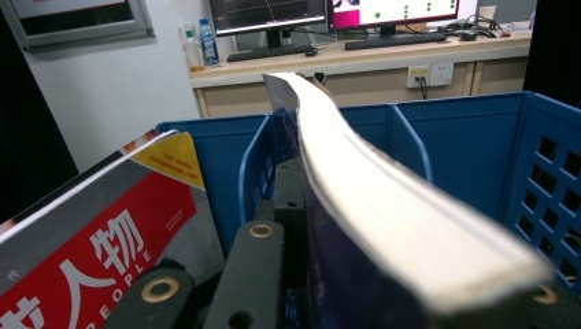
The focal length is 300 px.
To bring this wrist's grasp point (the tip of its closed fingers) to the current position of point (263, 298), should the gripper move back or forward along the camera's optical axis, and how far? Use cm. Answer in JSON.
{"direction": "back", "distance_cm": 5.4}

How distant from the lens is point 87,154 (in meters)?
1.563

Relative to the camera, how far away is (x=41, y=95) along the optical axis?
1.203 m

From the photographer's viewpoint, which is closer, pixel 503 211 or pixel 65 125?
pixel 503 211

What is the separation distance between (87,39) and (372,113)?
151.2 centimetres

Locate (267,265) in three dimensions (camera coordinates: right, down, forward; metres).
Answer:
(-0.005, 0.023, 0.068)

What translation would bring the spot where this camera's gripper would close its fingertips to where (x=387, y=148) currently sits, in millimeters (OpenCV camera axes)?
(59, -17, 93)

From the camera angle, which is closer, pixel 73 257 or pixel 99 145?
pixel 73 257

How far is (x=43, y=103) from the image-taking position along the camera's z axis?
3.959 ft

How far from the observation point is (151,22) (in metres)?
1.224

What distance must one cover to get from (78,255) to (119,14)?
141.1 cm

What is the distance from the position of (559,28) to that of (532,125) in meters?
0.962

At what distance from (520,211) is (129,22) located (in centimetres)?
145.6

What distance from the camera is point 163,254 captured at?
19.2 centimetres

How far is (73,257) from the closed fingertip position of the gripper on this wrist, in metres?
0.112

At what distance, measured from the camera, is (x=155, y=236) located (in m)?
0.186

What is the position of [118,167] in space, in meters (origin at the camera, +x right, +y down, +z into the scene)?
(-0.096, 0.002, 0.166)

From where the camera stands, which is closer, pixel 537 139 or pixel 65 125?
pixel 537 139

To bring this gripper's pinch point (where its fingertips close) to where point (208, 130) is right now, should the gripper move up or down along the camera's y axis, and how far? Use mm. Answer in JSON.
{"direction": "up", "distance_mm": 31}

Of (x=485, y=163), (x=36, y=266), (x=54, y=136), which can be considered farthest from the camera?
(x=54, y=136)

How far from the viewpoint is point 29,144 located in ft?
4.131

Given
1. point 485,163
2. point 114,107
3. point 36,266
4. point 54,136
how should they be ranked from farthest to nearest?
point 114,107 → point 54,136 → point 485,163 → point 36,266

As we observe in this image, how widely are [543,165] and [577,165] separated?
0.017 m

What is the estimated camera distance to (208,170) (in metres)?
0.229

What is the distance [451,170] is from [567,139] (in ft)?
0.213

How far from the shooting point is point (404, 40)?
1.309 m

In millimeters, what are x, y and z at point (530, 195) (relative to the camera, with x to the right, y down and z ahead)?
(155, 20, 190)
